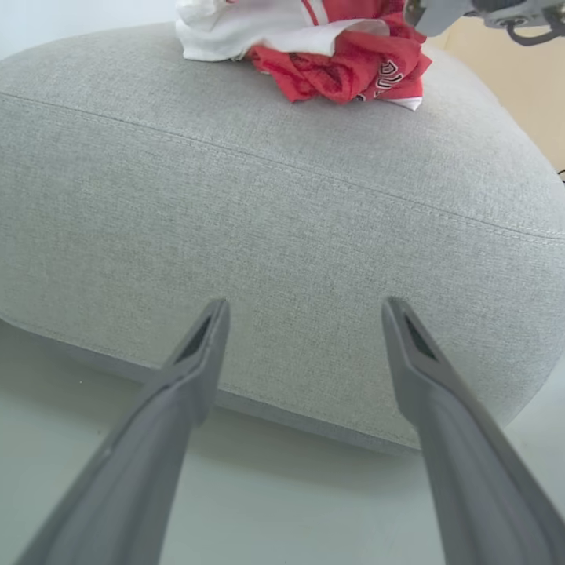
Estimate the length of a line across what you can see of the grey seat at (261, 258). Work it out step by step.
Actual size ~ 27.7 cm
Edge pixels: (246, 412), (278, 90)
Size in pixels = sqrt((278 - 246)**2 + (412 - 90)**2) = 324 px
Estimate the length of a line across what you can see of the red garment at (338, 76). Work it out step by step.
Actual size ~ 11.1 cm
Edge pixels: (281, 90), (425, 55)
Size in pixels = sqrt((425 - 281)**2 + (90 - 55)**2) = 148 px
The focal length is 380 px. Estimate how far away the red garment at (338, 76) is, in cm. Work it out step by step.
Depth = focal length * actual size / size in pixels = 380 * 11.1 / 148 = 28.5 cm
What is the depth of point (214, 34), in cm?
29.6
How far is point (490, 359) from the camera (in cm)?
28.2
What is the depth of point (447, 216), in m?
0.261
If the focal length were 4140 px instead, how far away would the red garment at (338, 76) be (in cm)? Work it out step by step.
Depth = focal length * actual size / size in pixels = 4140 * 11.1 / 148 = 310.5 cm
